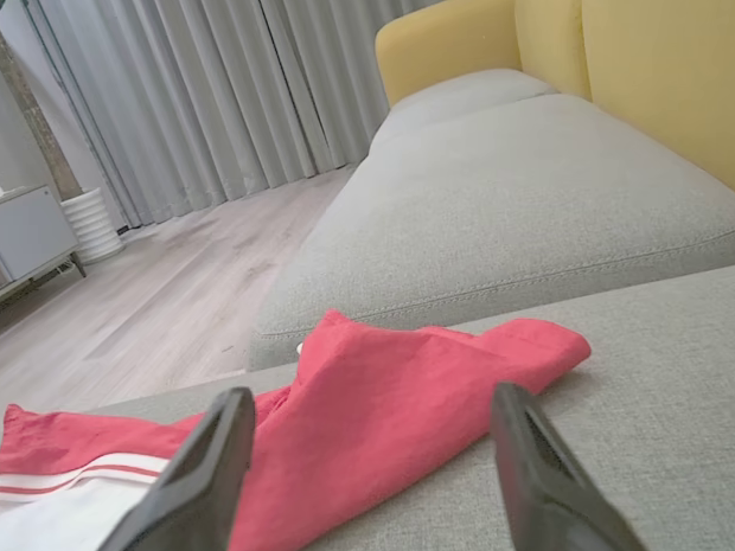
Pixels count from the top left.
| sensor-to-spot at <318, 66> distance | 3.58 m |
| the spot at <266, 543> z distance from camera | 0.22 m |
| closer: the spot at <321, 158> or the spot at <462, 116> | the spot at <462, 116> |
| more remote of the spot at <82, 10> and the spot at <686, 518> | the spot at <82, 10> |
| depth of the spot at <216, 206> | 3.87 m |
